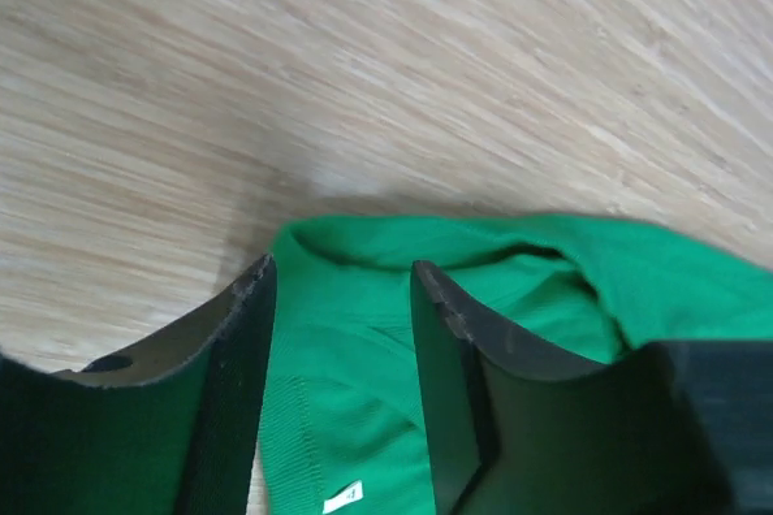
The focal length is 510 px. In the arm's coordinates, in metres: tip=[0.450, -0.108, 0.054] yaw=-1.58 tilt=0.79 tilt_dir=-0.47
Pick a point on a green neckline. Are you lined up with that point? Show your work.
Green neckline: pixel (329, 411)
Spot straight below the gripper: (303, 238)
Gap right in the image ~ 0.011 m
Gap up in the image ~ -0.074 m
Image right, in the arm's axes = (cos(yaw), sin(yaw)) = (cos(-1.58), sin(-1.58)) = (-0.009, -1.000)
Image up, in the arm's axes = (-sin(yaw), cos(yaw)) = (1.000, -0.009)
Move = gap right * image right + gap up * image up = 0.011 * (-0.009, -1.000) + (-0.074) * (1.000, -0.009) = (-0.074, -0.010) m
New position = tip + move = (0.450, -0.108) + (-0.074, -0.010) = (0.376, -0.118) m
Length of the move = sqrt((-0.074)**2 + (-0.010)**2) = 0.075 m
Lined up (within 0.02 m)? 0.075 >= 0.02, so no
